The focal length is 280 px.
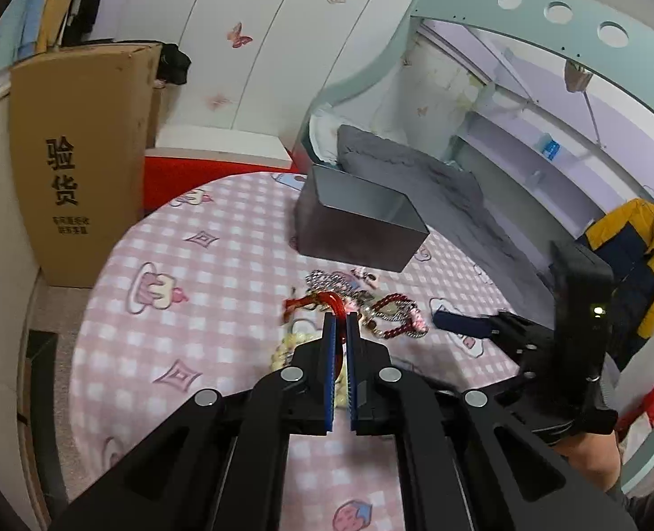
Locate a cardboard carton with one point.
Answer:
[79,163]

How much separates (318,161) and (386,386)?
4.186 ft

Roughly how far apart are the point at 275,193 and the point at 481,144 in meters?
1.823

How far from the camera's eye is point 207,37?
0.832 metres

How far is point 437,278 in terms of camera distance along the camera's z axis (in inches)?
14.64

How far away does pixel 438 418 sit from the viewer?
0.059 metres

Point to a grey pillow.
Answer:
(411, 168)

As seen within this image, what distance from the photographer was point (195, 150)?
97.8cm

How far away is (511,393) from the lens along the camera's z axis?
0.119 metres

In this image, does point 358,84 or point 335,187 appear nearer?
point 335,187

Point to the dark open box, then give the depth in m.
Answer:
[361,226], 0.283 m

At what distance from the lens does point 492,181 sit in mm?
1581

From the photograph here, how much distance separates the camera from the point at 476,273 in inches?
17.17

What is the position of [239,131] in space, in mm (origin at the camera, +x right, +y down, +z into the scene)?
(-460, -684, 1265)

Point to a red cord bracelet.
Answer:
(327, 298)

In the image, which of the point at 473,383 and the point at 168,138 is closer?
the point at 473,383

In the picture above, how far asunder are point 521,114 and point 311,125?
1406 millimetres

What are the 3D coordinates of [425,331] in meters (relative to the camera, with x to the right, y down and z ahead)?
(0.101, 0.070, 0.269)

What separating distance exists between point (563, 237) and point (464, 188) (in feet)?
2.298

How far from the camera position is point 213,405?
2.56 inches
